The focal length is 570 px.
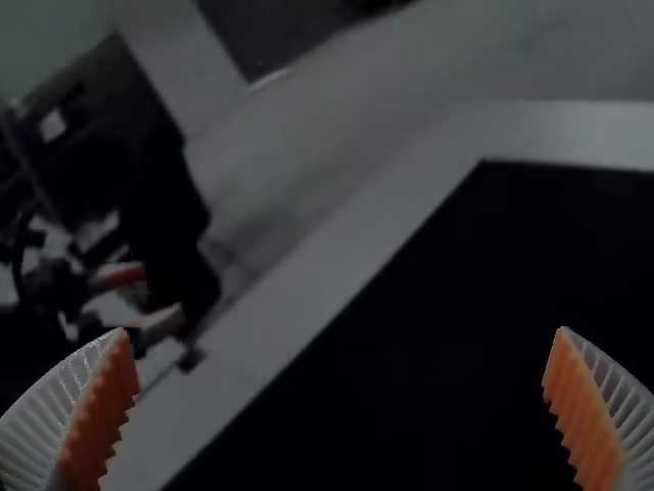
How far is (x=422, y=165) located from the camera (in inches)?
43.47

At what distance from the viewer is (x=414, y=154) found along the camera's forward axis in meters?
1.170

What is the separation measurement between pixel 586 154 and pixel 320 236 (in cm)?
51.0

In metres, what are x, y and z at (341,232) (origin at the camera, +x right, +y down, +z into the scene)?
(0.012, -0.045, 1.022)

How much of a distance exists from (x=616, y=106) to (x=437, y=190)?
0.412 m

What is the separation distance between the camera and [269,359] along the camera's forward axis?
79.6 cm

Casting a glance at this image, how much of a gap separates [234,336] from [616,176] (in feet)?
2.159

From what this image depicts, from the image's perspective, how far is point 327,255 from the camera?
0.974m

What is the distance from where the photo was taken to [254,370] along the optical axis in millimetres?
786

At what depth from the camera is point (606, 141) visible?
85.0 centimetres

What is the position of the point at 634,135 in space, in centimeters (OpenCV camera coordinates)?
(51.8, -21.2, 82.3)

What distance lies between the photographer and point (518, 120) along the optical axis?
1082 millimetres

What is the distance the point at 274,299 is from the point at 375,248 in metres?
0.187

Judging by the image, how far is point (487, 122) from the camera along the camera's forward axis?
1.144 m

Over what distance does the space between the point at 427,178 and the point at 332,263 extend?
0.261m

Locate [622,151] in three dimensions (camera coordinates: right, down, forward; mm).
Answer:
(474, -175, 799)

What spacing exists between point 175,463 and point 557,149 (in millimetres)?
800

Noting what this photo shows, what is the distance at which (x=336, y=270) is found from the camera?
0.918 meters
